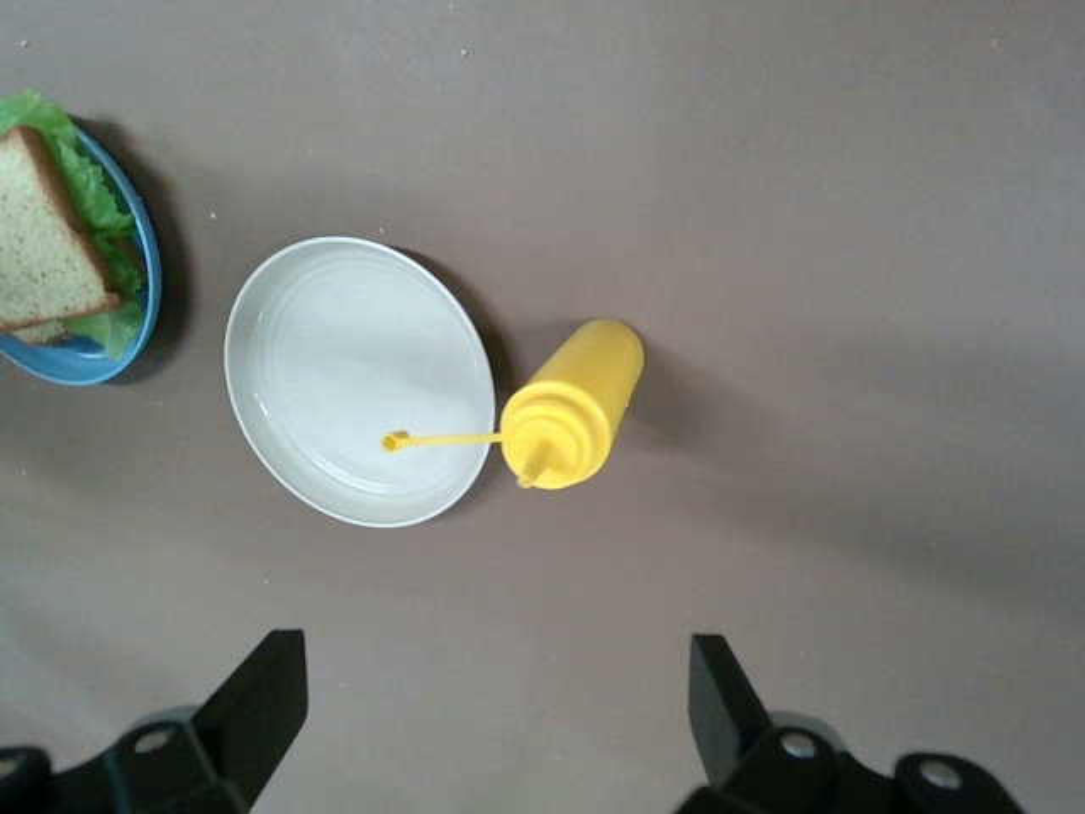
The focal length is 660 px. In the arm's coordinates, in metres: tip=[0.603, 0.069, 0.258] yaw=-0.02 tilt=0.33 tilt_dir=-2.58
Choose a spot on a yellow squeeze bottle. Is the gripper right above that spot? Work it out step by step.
Yellow squeeze bottle: pixel (560, 423)
Going straight down, the gripper lands at: (598, 467)
Gap right in the picture ≈ -0.015 m
Gap up in the picture ≈ 0.020 m
Picture right, in the arm's axes = (cos(yaw), sin(yaw)) = (cos(-0.02), sin(-0.02)) = (1.000, -0.020)
Picture up, in the arm's axes = (-sin(yaw), cos(yaw)) = (0.020, 1.000)
Move = gap right * picture right + gap up * picture up = -0.015 * (1.000, -0.020) + 0.020 * (0.020, 1.000) = (-0.015, 0.020) m
Goal = tip + move = (0.603, 0.069) + (-0.015, 0.020) = (0.588, 0.089) m
Distance to move = sqrt((-0.015)^2 + 0.020^2) = 0.025 m
Lined up (within 0.02 m)? 0.025 >= 0.02, so no
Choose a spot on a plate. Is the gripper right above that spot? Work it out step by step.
Plate: pixel (351, 348)
Going straight down, the gripper lands at: (598, 467)
Gap right in the picture ≈ -0.193 m
Gap up in the picture ≈ 0.016 m
Picture right, in the arm's axes = (cos(yaw), sin(yaw)) = (cos(-0.02), sin(-0.02)) = (1.000, -0.020)
Picture up, in the arm's axes = (-sin(yaw), cos(yaw)) = (0.020, 1.000)
Move = gap right * picture right + gap up * picture up = -0.193 * (1.000, -0.020) + 0.016 * (0.020, 1.000) = (-0.193, 0.020) m
Goal = tip + move = (0.603, 0.069) + (-0.193, 0.020) = (0.410, 0.089) m
Distance to move = sqrt((-0.193)^2 + 0.020^2) = 0.194 m
Lined up (within 0.02 m)? 0.194 >= 0.02, so no
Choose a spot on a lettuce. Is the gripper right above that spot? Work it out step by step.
Lettuce: pixel (114, 329)
Going straight down, the gripper lands at: (598, 467)
Gap right in the picture ≈ -0.373 m
Gap up in the picture ≈ 0.028 m
Picture right, in the arm's axes = (cos(yaw), sin(yaw)) = (cos(-0.02), sin(-0.02)) = (1.000, -0.020)
Picture up, in the arm's axes = (-sin(yaw), cos(yaw)) = (0.020, 1.000)
Move = gap right * picture right + gap up * picture up = -0.373 * (1.000, -0.020) + 0.028 * (0.020, 1.000) = (-0.372, 0.035) m
Goal = tip + move = (0.603, 0.069) + (-0.372, 0.035) = (0.231, 0.104) m
Distance to move = sqrt((-0.372)^2 + 0.035^2) = 0.374 m
Lined up (within 0.02 m)? 0.374 >= 0.02, so no
